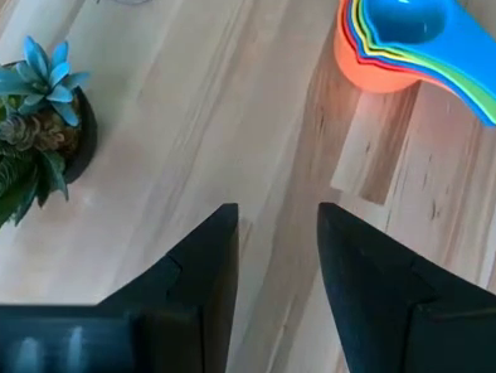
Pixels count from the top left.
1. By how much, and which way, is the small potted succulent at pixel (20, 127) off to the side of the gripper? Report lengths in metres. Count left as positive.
0.144
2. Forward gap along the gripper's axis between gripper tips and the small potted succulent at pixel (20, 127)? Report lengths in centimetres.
13.4
